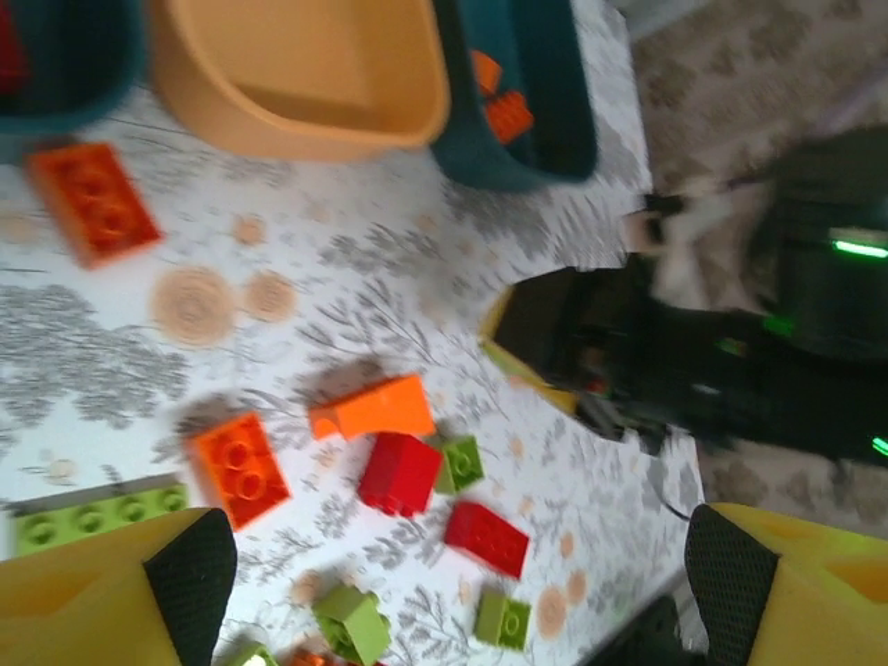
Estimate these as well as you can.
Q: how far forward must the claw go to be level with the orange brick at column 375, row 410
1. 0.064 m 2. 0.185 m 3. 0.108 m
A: 2.
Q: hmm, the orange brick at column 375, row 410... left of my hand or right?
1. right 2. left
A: 2.
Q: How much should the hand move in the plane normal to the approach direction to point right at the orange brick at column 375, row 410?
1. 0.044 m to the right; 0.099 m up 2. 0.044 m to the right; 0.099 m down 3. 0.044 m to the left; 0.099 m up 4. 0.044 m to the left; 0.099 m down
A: 4.
